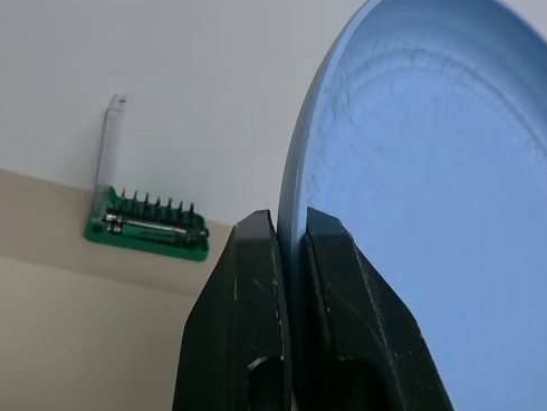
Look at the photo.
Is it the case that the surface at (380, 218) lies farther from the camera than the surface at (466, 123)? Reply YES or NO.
NO
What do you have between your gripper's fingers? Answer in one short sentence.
I have the rim of a light blue dish between my fingers.
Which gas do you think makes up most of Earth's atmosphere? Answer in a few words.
Mostly nitrogen
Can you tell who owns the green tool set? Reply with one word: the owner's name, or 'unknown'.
Unknown
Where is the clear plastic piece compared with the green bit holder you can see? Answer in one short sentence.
The clear plastic piece sticks up from the left end of the green bit holder.
